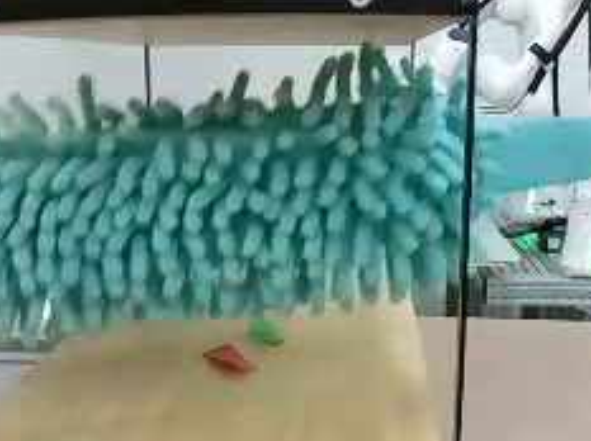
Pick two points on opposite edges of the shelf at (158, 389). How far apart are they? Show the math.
Real size ≈ 19.5 cm
Edge pixels: (13, 389), (429, 389)
Size in pixels = 429 − 13 = 416 px
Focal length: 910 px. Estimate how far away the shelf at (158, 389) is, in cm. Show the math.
Depth = focal length × real size ÷ size in pixels = 910 × 19.5 ÷ 416 = 42.7 cm
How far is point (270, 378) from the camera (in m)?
0.438
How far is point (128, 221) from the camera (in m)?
0.330
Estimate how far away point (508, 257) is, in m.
2.125
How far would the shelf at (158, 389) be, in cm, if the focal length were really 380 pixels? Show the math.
Depth = focal length × real size ÷ size in pixels = 380 × 19.5 ÷ 416 = 17.8 cm
